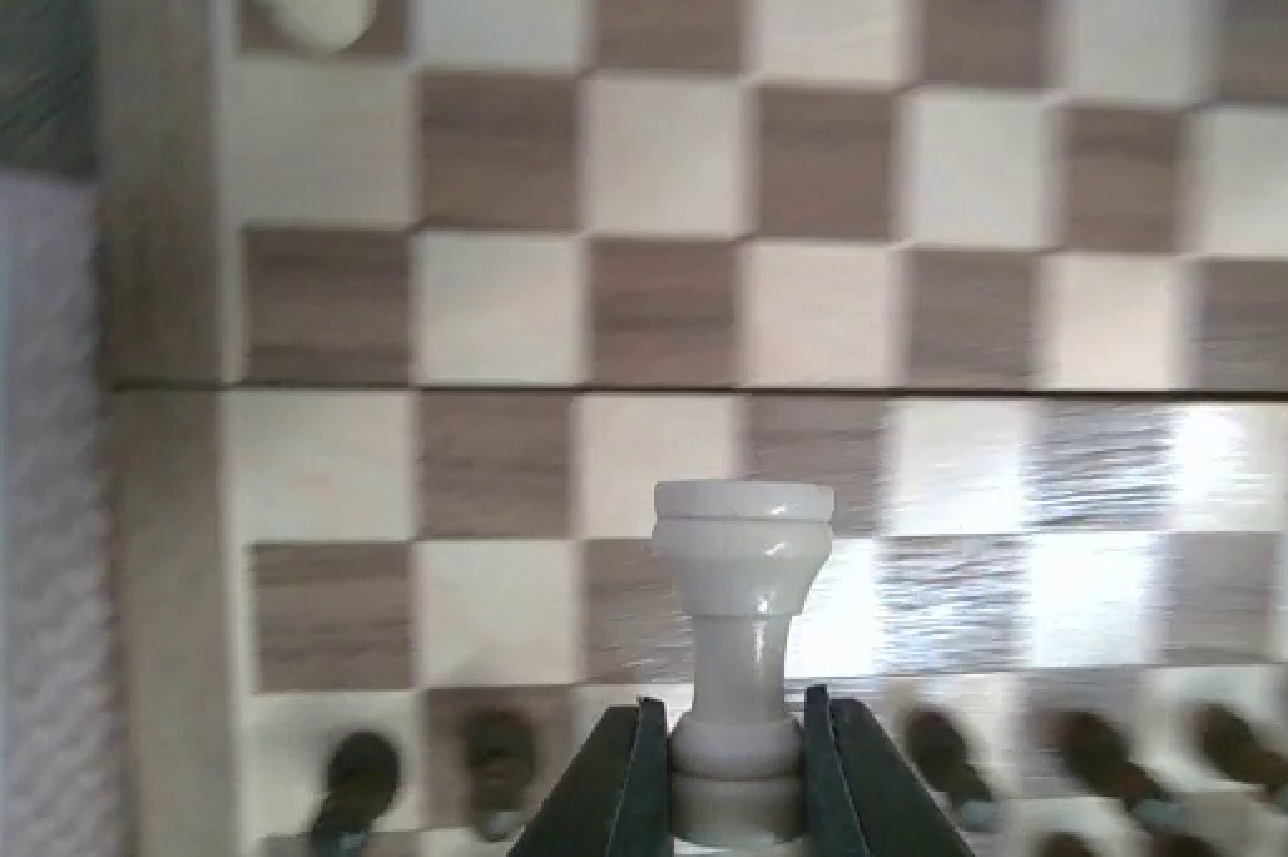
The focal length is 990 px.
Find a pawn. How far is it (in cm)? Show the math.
Position in the image: (940, 755)
Edges: (913, 711), (992, 830)
Size in the image = √((992 - 913)² + (830 - 711)²) = 143 px
Real size ≈ 2.9 cm
Distance = focal length × real size / size in the image = 990 × 2.9 / 143 = 20.1 cm
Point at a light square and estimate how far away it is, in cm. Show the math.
Position in the image: (502, 301)
Edges: (417, 306), (585, 306)
Size in the image = 585 - 417 = 168 px
Real size ≈ 3.1 cm
Distance = focal length × real size / size in the image = 990 × 3.1 / 168 = 18.3 cm
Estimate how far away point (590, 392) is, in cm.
18.8
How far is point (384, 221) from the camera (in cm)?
17.9
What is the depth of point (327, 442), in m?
0.18
